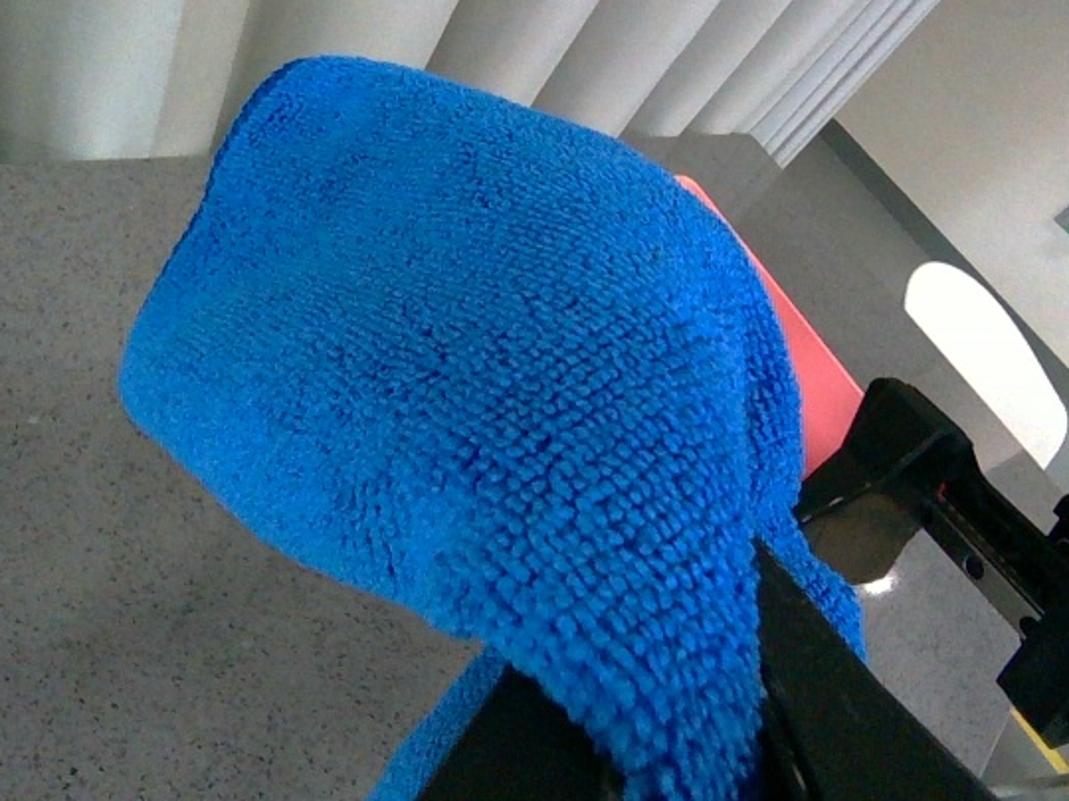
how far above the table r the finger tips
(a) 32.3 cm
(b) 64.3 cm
(a) 32.3 cm
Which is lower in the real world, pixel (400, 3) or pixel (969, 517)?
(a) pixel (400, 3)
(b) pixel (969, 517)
(a) pixel (400, 3)
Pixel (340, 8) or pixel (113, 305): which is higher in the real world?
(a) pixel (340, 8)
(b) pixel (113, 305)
(a) pixel (340, 8)
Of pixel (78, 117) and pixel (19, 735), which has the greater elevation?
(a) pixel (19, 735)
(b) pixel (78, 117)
(b) pixel (78, 117)
